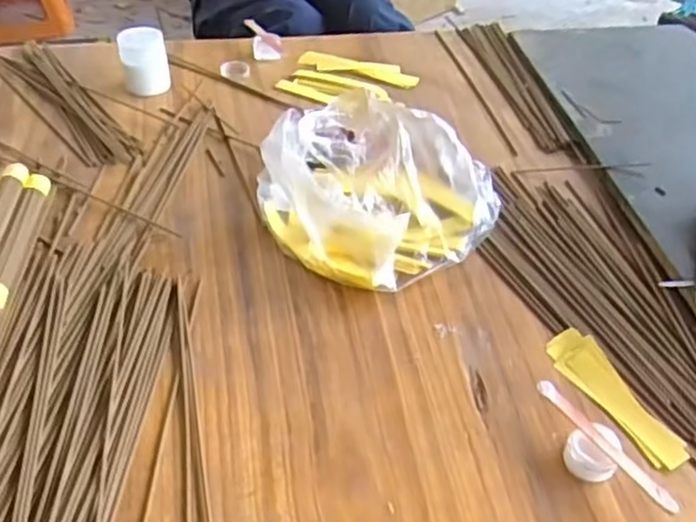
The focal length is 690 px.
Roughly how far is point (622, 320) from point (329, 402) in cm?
26.8

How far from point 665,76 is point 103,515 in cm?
85.4

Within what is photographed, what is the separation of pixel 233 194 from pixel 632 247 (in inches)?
15.78

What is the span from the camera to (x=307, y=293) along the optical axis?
62.4cm

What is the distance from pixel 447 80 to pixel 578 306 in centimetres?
40.2

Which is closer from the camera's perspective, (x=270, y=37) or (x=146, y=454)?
(x=146, y=454)

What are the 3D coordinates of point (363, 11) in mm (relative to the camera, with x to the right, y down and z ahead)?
(23, -376, 1043)

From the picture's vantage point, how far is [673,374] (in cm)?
55.9

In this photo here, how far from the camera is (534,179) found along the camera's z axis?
0.75 metres

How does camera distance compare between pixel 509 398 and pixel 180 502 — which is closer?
pixel 180 502

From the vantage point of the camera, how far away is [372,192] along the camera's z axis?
25.79 inches

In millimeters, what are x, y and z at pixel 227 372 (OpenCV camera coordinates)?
(-96, 89, 553)

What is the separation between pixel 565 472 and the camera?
50.1 cm

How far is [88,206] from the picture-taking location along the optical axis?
2.271ft

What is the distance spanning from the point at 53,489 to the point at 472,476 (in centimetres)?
29.0

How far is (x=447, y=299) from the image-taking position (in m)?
0.62

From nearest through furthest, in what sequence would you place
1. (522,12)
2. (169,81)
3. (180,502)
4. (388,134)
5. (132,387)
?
(180,502), (132,387), (388,134), (169,81), (522,12)

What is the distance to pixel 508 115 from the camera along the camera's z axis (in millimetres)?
848

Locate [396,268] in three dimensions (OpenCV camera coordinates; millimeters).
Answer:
(44, 7, 630)

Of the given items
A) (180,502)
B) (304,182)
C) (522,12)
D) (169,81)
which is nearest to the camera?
(180,502)

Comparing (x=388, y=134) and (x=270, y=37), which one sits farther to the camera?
(x=270, y=37)

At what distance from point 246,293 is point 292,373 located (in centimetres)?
9.9

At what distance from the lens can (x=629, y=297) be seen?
0.62 metres
